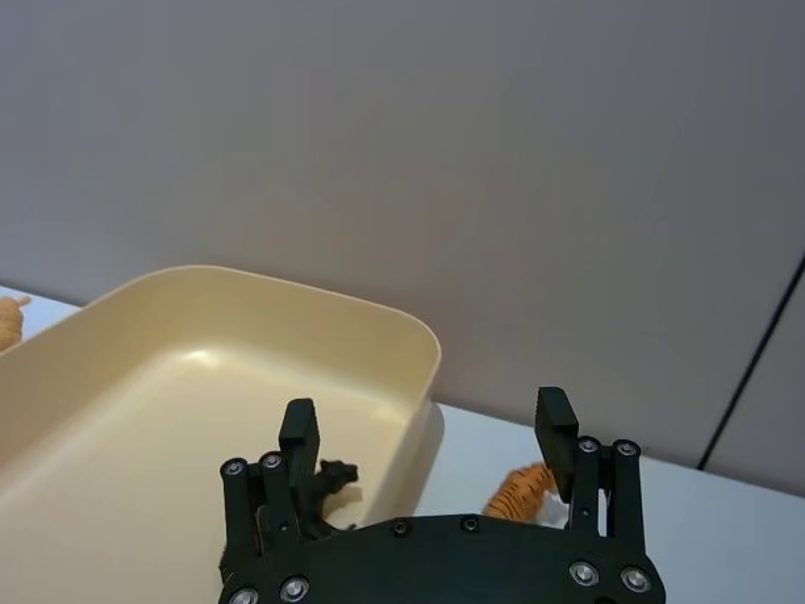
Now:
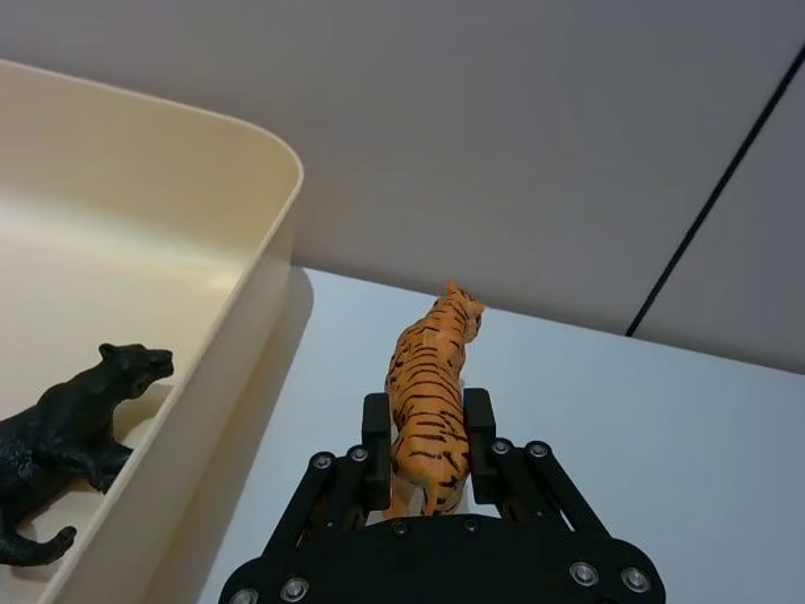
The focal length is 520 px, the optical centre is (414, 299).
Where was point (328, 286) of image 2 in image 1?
[458, 418]
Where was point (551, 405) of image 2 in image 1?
hidden
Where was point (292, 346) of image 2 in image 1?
[431, 463]
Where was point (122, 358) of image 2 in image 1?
[332, 469]
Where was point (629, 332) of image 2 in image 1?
[700, 466]
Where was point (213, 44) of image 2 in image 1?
[388, 266]
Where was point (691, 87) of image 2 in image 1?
[715, 290]
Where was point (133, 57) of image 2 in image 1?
[340, 273]
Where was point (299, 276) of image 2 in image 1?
[435, 410]
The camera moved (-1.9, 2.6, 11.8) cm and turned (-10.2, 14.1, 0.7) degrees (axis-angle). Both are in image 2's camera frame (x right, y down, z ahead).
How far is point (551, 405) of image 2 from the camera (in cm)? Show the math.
In image 1: hidden, so can't triangulate
Depth ~ 25.9 cm
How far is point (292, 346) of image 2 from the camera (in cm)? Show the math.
In image 1: (431, 463)
Lens distortion: small
Without the rotation = (431, 463) rotated by (10.2, -14.1, -0.7) degrees = (304, 368)
Parallax in y = 368 - 346 = 22 px
Pixels from centre = 368 - 299 = 69 px
Depth = (focal length * move down - pixels from centre * move ahead) / parallax = (520 * 2.6 - 69 * 11.8) / 22 = (1352 - 814.2) / 22 = 537.8 / 22 = 24.4 cm
